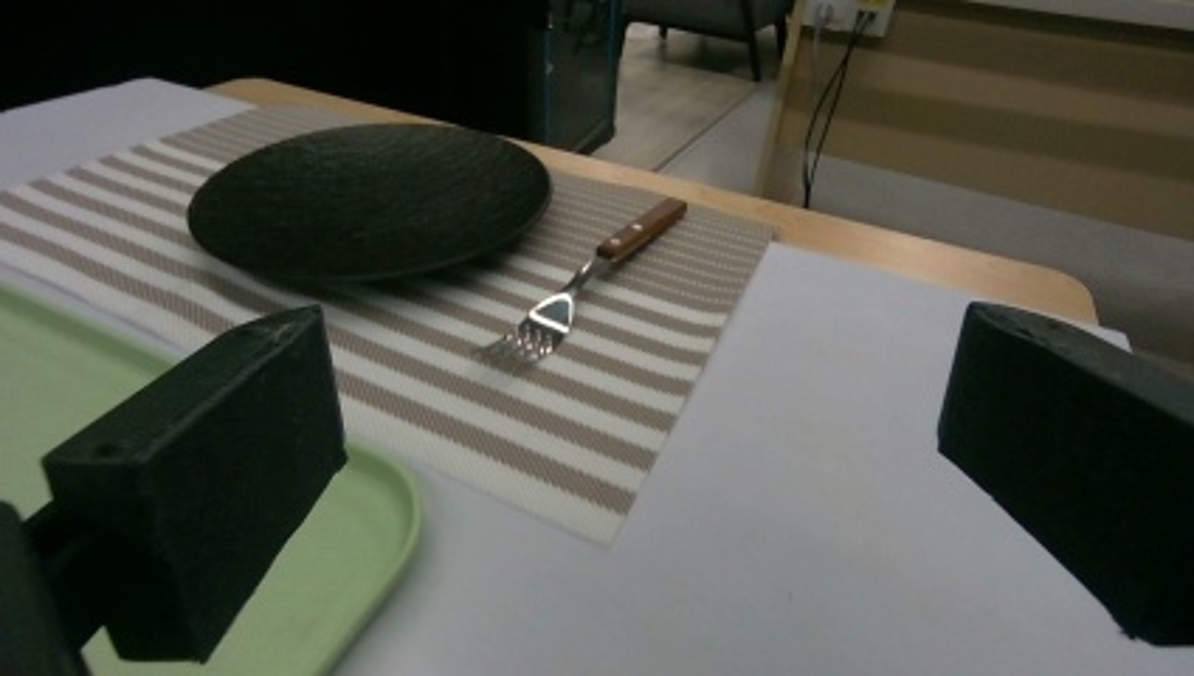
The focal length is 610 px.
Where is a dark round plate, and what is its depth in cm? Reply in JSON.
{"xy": [370, 201], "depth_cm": 38.6}
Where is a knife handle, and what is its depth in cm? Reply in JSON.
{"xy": [649, 226], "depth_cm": 36.6}
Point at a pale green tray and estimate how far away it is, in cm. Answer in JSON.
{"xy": [71, 367], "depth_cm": 26.5}
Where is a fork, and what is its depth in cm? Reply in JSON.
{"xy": [536, 333], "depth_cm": 30.1}
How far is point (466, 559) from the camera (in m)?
0.208
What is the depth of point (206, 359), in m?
0.070
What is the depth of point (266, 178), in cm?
38.4
